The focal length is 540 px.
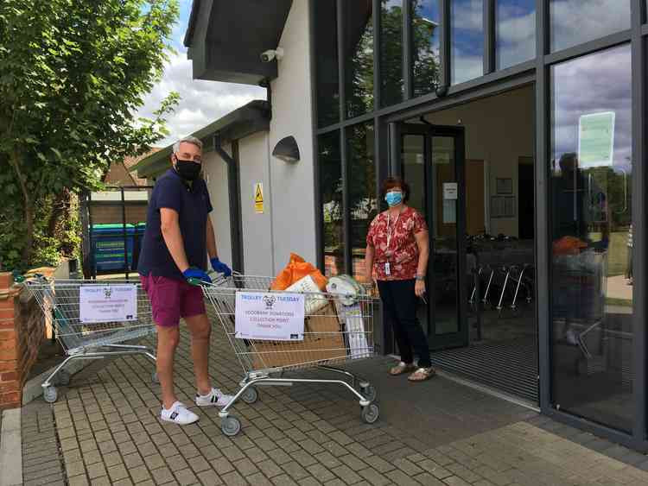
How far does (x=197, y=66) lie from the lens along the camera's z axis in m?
7.49

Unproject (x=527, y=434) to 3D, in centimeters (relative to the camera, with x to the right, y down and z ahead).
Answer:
(133, 125, 350)

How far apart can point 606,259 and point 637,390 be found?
0.79 metres

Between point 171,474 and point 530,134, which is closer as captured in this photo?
point 171,474

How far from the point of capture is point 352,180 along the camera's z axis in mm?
5938

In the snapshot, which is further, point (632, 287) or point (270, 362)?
point (270, 362)

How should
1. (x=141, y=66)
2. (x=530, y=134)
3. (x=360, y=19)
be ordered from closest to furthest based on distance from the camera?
(x=360, y=19), (x=141, y=66), (x=530, y=134)

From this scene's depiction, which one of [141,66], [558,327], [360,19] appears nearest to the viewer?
[558,327]

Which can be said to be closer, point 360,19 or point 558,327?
point 558,327

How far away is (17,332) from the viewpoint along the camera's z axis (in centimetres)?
443

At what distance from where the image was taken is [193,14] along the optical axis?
7.39 m

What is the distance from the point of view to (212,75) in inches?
297

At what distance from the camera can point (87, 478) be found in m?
3.17

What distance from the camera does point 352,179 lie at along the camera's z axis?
5922 mm

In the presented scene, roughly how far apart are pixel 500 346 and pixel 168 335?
140 inches

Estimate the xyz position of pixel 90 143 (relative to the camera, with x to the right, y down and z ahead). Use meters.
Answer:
(-3.06, -1.30, 7.03)

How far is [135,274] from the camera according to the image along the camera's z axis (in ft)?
44.4

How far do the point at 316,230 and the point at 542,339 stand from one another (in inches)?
134

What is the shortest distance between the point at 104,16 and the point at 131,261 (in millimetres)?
6944

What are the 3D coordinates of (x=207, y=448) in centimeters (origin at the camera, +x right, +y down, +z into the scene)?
(-75, 133, 348)

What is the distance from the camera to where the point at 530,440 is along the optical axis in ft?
11.2

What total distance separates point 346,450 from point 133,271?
1100 centimetres

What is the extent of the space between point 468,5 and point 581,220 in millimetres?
2022
